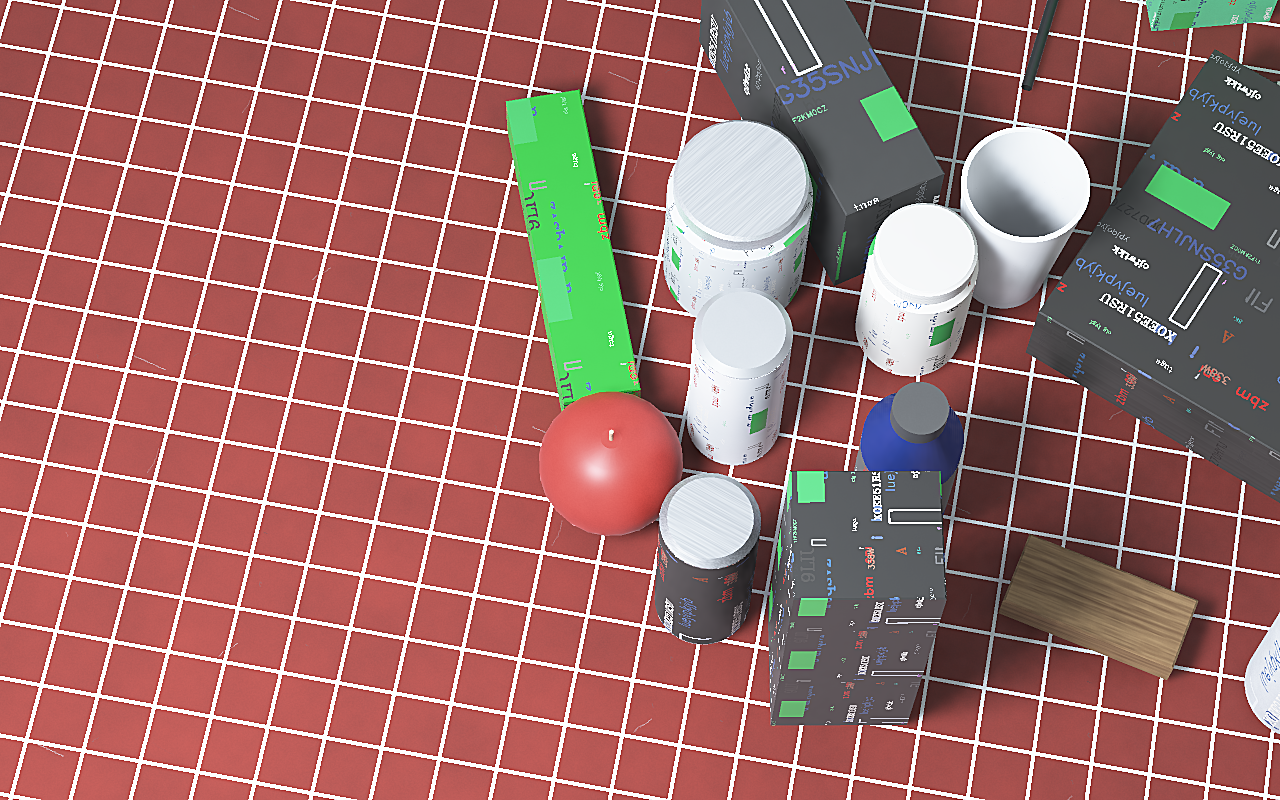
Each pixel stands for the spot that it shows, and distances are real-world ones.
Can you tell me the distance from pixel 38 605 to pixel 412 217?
31.3 centimetres

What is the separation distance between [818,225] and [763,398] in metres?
0.151

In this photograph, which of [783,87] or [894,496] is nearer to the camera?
[894,496]

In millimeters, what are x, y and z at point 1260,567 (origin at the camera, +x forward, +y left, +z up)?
(1778, -348, -94)

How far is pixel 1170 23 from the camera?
1901 millimetres

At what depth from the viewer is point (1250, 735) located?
1.740m

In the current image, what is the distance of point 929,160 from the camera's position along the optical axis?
1766mm

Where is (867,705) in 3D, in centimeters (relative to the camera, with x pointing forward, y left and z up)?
(170.4, -12.2, -16.4)

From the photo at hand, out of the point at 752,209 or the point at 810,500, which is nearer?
the point at 810,500

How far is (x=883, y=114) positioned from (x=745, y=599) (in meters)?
0.287

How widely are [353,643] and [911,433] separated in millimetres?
336

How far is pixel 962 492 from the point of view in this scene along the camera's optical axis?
1.792m

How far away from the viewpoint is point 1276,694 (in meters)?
1.694

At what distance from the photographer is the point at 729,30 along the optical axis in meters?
1.824

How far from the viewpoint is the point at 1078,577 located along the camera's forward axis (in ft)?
5.743

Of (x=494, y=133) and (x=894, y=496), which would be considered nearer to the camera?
(x=894, y=496)

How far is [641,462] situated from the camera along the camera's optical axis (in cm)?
172.2
